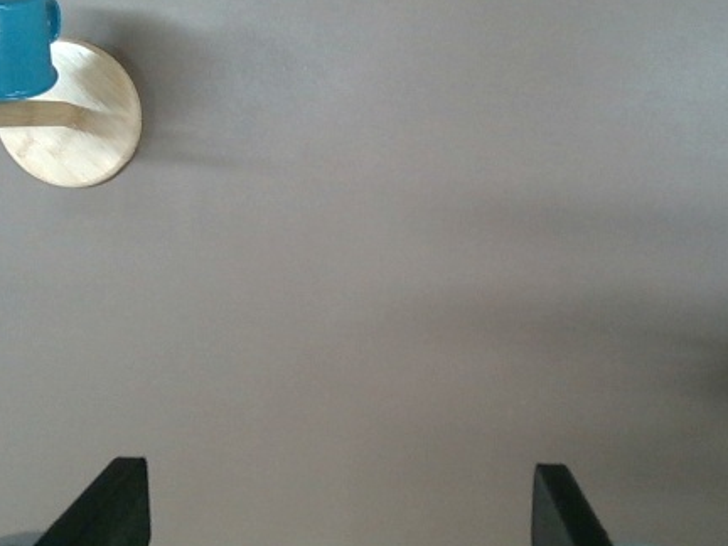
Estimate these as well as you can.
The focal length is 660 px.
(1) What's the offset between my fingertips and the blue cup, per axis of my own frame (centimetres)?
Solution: left by 24.4 cm, up by 19.1 cm, forward by 28.3 cm
